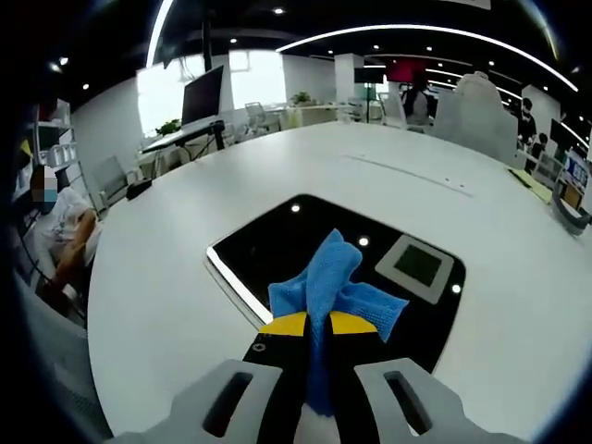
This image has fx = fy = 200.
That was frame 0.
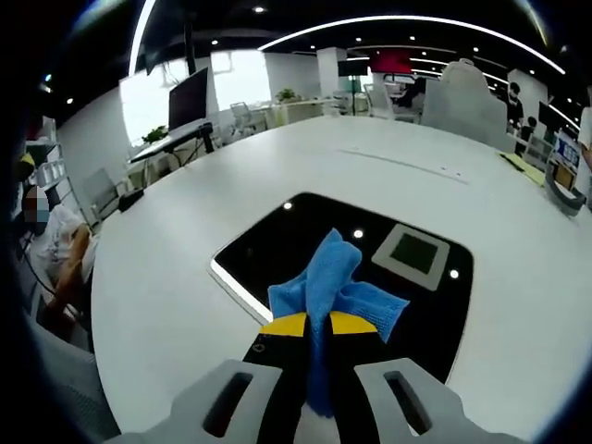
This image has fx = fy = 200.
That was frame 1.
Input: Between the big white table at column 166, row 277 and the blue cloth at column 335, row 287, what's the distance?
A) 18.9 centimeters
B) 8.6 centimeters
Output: A)
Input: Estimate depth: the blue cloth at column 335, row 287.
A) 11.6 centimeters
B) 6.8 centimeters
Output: A)
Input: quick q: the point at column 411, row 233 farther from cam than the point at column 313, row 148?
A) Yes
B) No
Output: B)
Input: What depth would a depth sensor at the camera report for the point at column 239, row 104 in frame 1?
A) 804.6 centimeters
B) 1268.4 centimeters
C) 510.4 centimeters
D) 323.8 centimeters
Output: D)
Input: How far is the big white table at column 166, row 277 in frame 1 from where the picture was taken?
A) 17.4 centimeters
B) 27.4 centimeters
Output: A)
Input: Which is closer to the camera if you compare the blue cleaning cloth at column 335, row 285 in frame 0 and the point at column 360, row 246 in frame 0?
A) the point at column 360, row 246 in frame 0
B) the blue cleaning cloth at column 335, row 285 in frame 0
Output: B)
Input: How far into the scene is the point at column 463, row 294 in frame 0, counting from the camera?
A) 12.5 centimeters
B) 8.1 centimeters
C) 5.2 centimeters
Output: A)
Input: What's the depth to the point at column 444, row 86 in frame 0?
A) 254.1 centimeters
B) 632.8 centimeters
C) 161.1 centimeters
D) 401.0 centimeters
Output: D)
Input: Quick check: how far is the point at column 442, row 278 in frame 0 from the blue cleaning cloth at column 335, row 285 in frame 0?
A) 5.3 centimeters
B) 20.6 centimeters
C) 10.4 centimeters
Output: C)
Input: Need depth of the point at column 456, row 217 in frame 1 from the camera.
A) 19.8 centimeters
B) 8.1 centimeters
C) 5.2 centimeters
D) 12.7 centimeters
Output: A)
